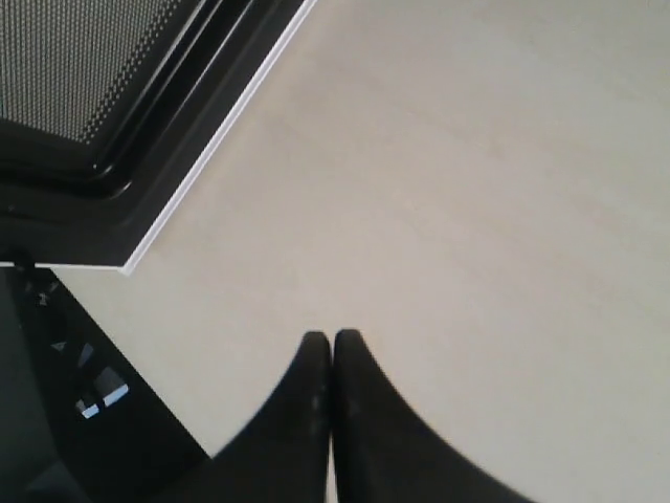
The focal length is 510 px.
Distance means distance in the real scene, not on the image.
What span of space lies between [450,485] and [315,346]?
0.047 meters

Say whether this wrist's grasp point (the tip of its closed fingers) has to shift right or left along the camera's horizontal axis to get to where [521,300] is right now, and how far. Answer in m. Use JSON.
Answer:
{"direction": "right", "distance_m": 0.099}

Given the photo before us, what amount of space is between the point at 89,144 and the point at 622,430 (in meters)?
0.305

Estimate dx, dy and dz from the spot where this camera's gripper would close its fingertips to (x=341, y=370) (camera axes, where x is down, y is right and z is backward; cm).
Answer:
(-0.6, 0.2, 2.4)

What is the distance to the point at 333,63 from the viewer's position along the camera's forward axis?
0.327 metres

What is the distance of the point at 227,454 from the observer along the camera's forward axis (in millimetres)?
70

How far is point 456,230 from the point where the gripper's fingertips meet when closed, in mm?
184

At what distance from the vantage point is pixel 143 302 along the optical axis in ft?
1.186

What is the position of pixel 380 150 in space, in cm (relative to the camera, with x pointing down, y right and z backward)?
(-4.7, 2.8, -30.9)

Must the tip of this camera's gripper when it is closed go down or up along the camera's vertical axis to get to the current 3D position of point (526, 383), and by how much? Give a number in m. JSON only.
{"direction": "down", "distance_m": 0.047}

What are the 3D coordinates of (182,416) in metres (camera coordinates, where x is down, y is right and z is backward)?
(0.122, -0.098, -0.338)

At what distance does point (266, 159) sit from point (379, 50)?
0.323ft

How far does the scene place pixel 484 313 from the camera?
10.90 inches

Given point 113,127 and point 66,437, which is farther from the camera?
point 66,437

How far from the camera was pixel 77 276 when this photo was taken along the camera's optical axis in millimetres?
388

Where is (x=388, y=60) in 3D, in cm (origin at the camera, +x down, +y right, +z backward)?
(-10.2, 3.4, -31.4)

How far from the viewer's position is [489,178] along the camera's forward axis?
28.4 cm

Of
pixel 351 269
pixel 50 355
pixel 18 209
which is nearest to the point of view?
pixel 18 209

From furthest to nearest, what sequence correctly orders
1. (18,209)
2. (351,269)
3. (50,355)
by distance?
(50,355) → (351,269) → (18,209)

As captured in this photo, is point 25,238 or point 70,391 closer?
point 25,238

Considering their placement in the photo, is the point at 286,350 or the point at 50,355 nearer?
the point at 286,350

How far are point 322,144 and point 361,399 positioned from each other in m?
0.252

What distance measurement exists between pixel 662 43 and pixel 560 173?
0.080 meters

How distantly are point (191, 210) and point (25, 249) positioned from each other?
4.21 inches

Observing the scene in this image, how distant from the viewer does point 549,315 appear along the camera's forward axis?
265 mm

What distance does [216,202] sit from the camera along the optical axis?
0.348 metres

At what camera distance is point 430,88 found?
30.2 centimetres
